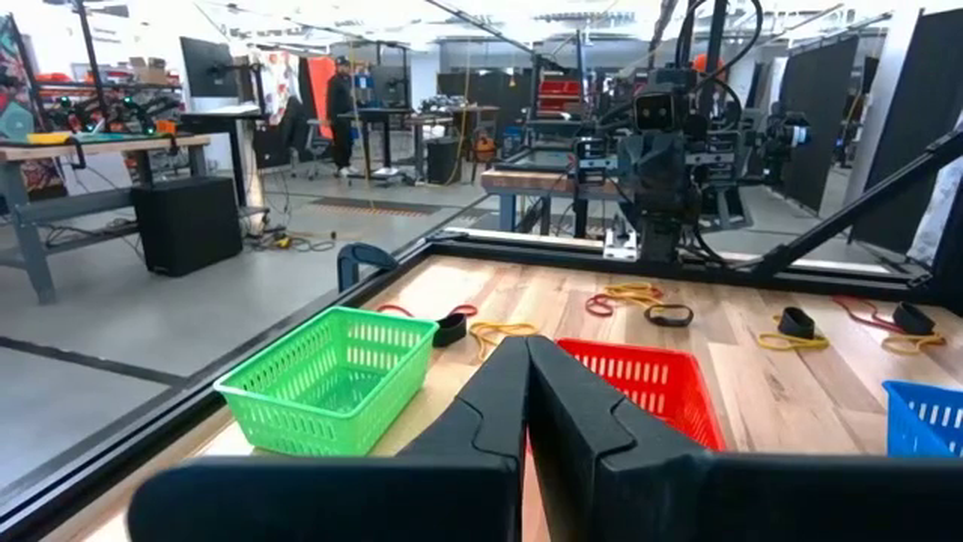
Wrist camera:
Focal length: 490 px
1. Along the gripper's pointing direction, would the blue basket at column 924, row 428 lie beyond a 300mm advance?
No.
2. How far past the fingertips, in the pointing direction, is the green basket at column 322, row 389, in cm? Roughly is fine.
27cm.
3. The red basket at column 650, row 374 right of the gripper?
Yes.
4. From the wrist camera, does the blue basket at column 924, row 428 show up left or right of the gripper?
Right.
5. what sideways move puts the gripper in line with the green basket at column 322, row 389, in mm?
Left by 155mm.
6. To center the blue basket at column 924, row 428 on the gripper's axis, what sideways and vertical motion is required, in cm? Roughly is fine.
Right by 26cm, then down by 14cm.
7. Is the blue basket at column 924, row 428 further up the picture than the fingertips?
No.
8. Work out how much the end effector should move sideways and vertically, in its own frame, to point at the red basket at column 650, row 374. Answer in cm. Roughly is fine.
Right by 12cm, then down by 16cm.
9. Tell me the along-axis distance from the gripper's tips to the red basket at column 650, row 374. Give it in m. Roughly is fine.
0.25m.
